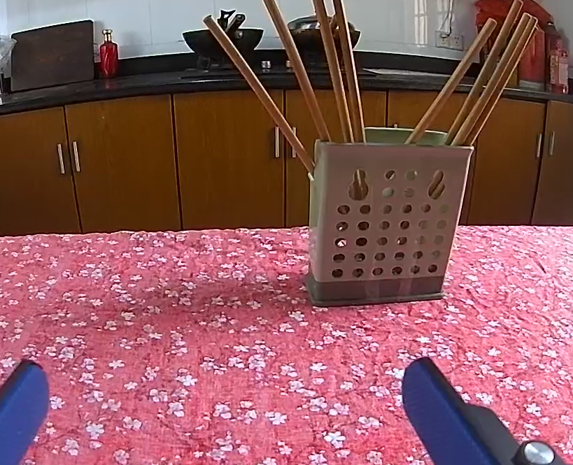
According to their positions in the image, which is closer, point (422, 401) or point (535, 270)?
point (422, 401)

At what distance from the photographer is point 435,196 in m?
0.347

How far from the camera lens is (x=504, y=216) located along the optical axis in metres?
1.784

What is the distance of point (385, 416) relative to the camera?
254 millimetres

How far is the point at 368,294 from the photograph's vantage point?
0.378 meters

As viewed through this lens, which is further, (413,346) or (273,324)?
(273,324)

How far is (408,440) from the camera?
233 millimetres

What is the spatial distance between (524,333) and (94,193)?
4.737 feet

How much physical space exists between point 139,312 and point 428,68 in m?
2.112

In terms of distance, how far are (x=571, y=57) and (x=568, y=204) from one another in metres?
0.771

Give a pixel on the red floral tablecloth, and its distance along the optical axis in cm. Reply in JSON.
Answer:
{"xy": [201, 419], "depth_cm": 24.6}

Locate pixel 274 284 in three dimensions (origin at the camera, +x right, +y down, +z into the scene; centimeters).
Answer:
(-1.1, 4.9, 40.8)

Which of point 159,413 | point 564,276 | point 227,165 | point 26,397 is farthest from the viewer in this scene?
point 227,165

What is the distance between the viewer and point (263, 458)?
0.222 meters

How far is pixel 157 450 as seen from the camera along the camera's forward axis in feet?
0.719

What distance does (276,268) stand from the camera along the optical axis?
0.438 m

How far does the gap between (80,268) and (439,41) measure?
7.103 feet

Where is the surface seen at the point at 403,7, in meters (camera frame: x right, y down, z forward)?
(0.622, -1.130, 1.912)

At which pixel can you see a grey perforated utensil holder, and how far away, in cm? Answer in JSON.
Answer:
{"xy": [387, 227], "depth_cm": 35.4}

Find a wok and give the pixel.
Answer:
(200, 40)
